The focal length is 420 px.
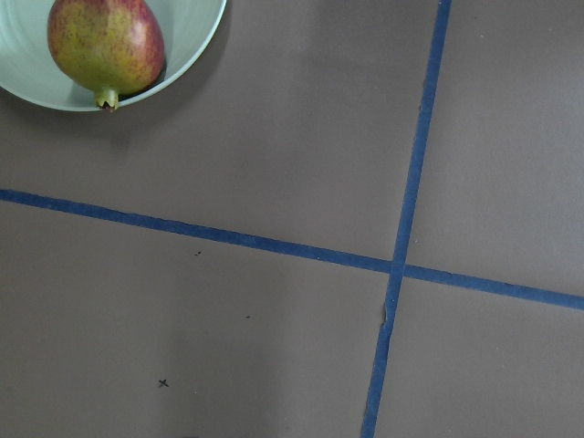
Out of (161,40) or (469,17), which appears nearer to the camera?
(161,40)

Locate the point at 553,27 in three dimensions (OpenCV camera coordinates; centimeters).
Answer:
(21.4, -15.6, 34.5)

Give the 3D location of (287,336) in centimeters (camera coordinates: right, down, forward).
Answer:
(-0.4, 9.5, 33.7)

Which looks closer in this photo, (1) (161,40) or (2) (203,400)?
(1) (161,40)

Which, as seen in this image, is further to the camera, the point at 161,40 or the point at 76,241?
the point at 76,241

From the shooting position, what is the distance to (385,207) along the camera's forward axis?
34.0 cm

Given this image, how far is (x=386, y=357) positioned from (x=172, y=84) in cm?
28.2

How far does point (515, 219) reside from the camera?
33.7cm

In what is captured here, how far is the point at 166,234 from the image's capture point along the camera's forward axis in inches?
13.51

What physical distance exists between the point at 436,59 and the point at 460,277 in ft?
0.58

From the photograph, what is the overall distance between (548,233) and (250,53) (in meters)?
0.28

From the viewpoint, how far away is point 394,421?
331 mm

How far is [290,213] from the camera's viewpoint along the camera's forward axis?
13.45 inches

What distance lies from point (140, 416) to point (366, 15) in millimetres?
374

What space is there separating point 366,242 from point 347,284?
0.121 feet

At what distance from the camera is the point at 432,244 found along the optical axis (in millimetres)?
337

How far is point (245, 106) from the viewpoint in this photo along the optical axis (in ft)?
1.14

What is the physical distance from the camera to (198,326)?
0.34 m

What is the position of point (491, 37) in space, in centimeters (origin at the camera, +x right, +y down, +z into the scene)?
(16.3, -14.8, 34.6)

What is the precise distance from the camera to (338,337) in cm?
33.5

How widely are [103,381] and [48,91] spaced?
0.24 metres
